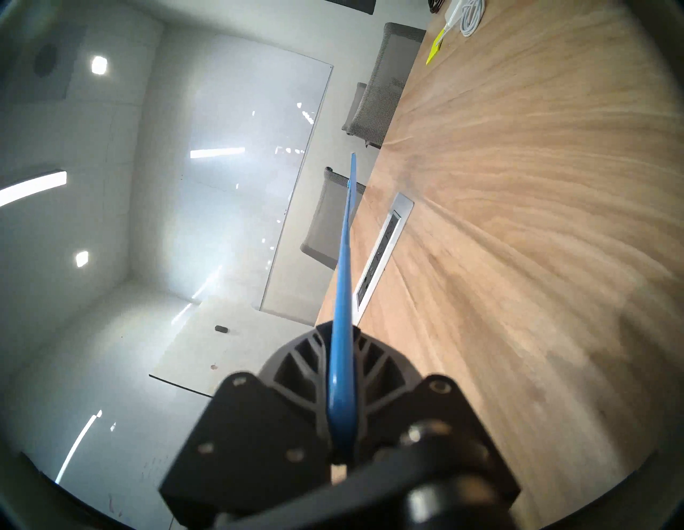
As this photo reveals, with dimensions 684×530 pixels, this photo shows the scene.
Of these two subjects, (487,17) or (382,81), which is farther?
(382,81)

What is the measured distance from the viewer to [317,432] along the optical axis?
60mm

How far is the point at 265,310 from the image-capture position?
3205 mm

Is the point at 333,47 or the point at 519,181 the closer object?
the point at 519,181

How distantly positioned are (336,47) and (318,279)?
2.360 meters

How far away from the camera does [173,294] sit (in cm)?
312.6

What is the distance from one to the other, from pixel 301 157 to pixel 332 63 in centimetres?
91.0

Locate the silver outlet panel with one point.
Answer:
(381, 252)

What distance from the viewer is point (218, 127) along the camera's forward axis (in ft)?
8.024

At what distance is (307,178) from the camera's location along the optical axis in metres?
2.638

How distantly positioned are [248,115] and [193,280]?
2006mm

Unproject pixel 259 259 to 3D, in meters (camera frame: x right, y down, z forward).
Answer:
(-0.914, 0.009, 2.967)

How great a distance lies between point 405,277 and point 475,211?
4.93 inches

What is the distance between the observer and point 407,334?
266mm

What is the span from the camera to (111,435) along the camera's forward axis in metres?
1.497

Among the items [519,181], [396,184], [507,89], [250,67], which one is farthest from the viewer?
[250,67]

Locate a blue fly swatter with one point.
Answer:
[343, 296]

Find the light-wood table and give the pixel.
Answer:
(518,259)

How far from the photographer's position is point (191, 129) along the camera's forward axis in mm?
2442

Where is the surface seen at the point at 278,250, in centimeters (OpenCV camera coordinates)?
(-68.7, -9.8, 292.8)
